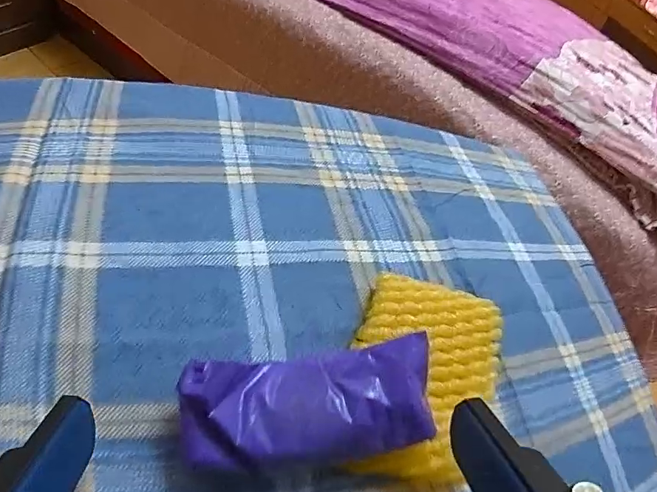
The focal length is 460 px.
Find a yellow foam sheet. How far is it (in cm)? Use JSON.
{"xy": [465, 326], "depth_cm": 16.3}
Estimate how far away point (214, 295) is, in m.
0.168
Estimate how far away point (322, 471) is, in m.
0.136
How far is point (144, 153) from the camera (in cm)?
20.7
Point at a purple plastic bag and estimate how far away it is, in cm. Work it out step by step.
Position in the image: (338, 406)
Endpoints: (300, 358), (314, 464)
Apparent span = sqrt((314 - 300)^2 + (464 - 358)^2) = 107 px
True span ≈ 3.0 cm
Distance = focal length * true span / apparent span = 460 * 3.0 / 107 = 12.9 cm
